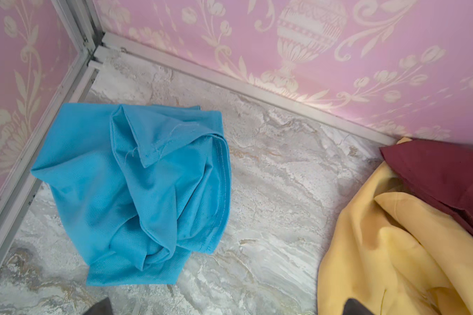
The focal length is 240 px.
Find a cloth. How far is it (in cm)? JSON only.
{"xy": [133, 189], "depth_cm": 23.9}
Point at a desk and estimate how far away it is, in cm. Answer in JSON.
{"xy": [257, 262], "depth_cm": 32.0}
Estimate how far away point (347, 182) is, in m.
0.38
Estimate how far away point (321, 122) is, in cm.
40.2
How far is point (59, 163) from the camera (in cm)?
28.5
